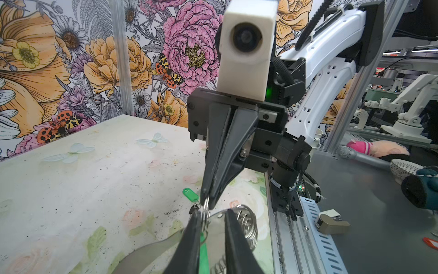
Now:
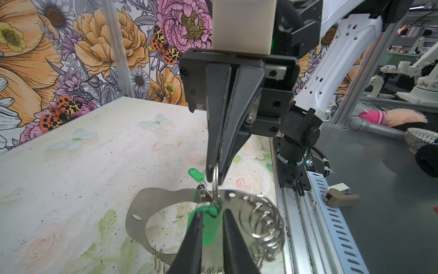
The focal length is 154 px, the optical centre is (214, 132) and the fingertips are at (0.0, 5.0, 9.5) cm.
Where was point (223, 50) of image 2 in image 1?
[225, 93]
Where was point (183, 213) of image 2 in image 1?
[176, 234]
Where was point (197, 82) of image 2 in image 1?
[201, 116]
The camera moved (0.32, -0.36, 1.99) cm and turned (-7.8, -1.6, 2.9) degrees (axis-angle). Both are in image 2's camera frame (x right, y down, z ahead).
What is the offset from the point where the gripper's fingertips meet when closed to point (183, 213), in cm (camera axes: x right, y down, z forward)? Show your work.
In image 1: (176, 234)
Lens distortion: small
Without the rotation = (176, 234) rotated by (7.8, 1.6, -2.9) degrees = (187, 207)
Shift in y = 207 - 213 = -6 px, too small to triangulate
Estimated depth: about 30.4 cm
Right of the camera: about -6.0 cm
Down from the camera: about 15.1 cm
From the fingertips = (right, down, depth) - fingertips = (-6.0, 15.1, 30.4) - (0.0, 5.0, 9.5) = (-6.0, 10.1, 20.9) cm
Would the fingertips close on that exact spot? no
